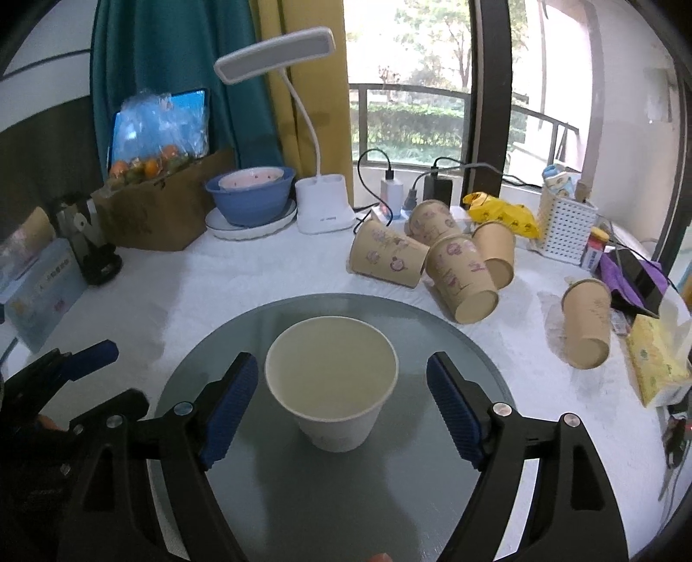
Find a white desk lamp. Give the pixel, then the depth in inches. If something is missing from the image, reply 'N/A'. x=322, y=208, 17.7 in
How much distance separates the camera from the spot at pixel x=485, y=442? Report lengths in inches. 2.4
Give a pixel on a white basket, and its distance along the optical axis in inches. If something is missing from the image, reply 'N/A'. x=567, y=225, 12.6 in
